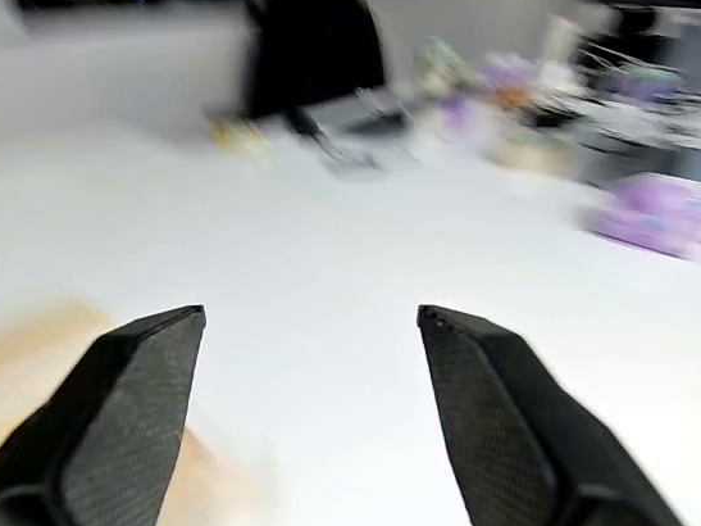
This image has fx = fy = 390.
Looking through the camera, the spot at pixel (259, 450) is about 25.6 cm away.
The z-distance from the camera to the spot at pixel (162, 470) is 7.3 cm.
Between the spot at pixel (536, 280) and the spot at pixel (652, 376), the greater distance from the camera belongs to the spot at pixel (536, 280).
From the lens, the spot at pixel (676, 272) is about 48.2 cm away.
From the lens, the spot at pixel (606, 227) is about 53.3 cm away.
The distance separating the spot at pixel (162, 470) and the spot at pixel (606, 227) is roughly 59.4 cm.
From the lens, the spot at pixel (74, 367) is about 6.2 cm away.
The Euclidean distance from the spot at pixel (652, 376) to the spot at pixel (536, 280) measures 14.1 cm.
